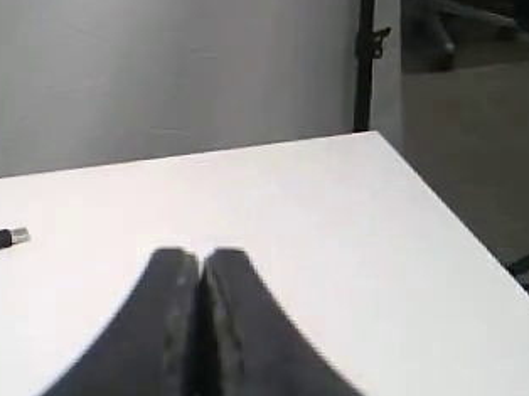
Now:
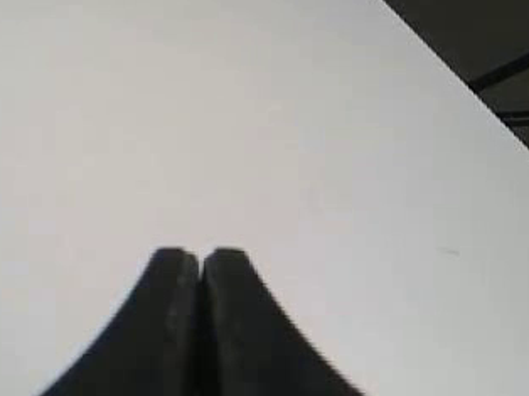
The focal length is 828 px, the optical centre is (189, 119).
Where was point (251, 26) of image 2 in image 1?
[311, 232]
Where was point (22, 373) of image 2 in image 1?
out of view
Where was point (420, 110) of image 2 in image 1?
[484, 329]
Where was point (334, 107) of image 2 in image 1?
[396, 324]
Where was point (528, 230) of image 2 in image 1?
out of view
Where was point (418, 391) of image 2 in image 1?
out of view
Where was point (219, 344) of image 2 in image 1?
on the gripper
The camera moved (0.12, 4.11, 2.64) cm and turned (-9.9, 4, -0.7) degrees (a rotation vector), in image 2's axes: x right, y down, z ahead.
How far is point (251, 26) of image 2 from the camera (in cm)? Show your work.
Match in image 1: (311, 232)
Lens distortion: small
With the camera's turn undone = (311, 232) rotated by (9.9, -4, 0.7) degrees = (251, 89)
Parallax in y = 89 - 26 = 63 px
Pixels from centre = 89 - 119 = -30 px
Depth = (focal length * move down - pixels from centre * move ahead) / parallax = (828 * 4.11 - (-30) * 2.64) / 63 = (3403.08 - (-79.2)) / 63 = 3482.28 / 63 = 55.3 cm
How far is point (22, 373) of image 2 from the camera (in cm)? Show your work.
Match in image 1: out of view, so can't triangulate
Estimated depth ~ 31.2 cm
